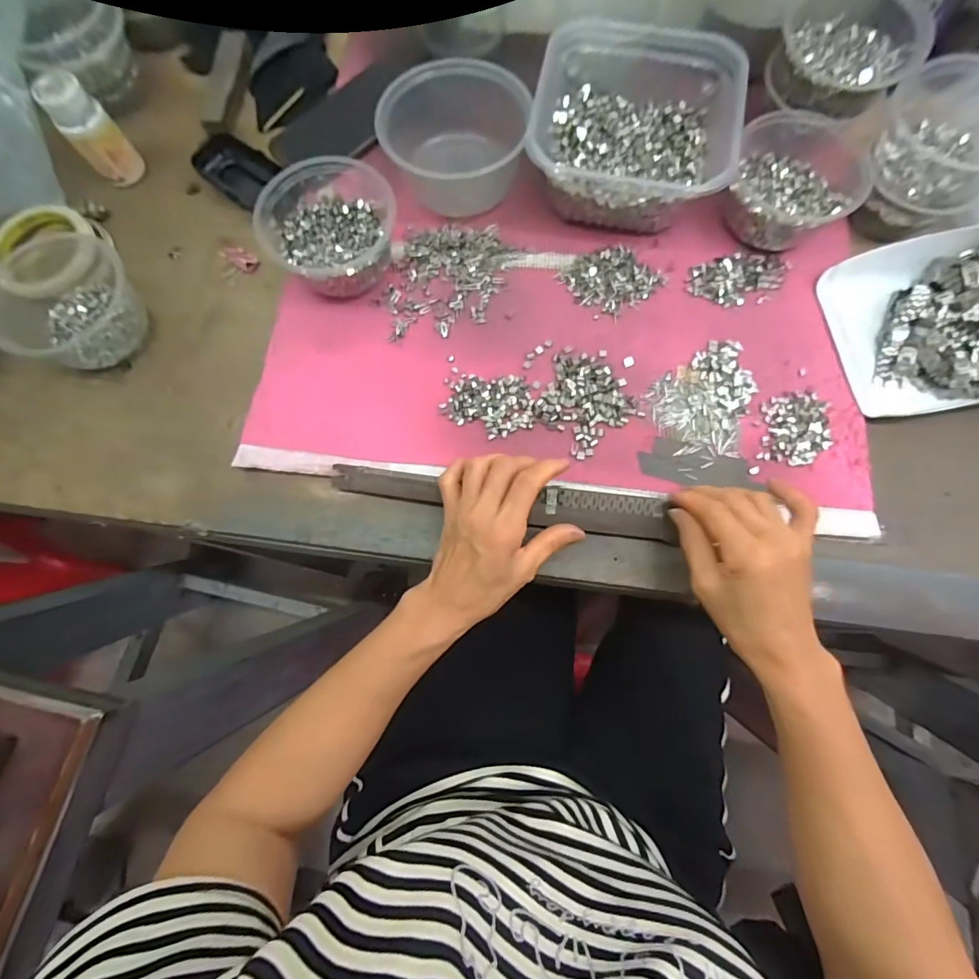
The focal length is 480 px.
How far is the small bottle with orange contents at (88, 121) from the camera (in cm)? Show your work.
Endpoints: (41, 73), (136, 184)
Actual size ≈ 13.9 cm
Size in pixels = √((136 - 41)² + (184 - 73)²) = 146 px
Distance = focal length × actual size / size in pixels = 480 × 13.9 / 146 = 45.7 cm
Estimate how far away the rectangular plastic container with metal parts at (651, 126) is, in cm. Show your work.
Endpoints: (527, 126), (744, 125)
Actual size ≈ 19.9 cm
Size in pixels = √((744 - 527)² + (126 - 125)²) = 217 px
Distance = focal length × actual size / size in pixels = 480 × 19.9 / 217 = 44.0 cm
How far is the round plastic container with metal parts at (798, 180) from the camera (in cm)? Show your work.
Endpoints: (729, 187), (872, 186)
Actual size ≈ 13.0 cm
Size in pixels = √((872 - 729)² + (187 - 186)²) = 143 px
Distance = focal length × actual size / size in pixels = 480 × 13.0 / 143 = 43.6 cm
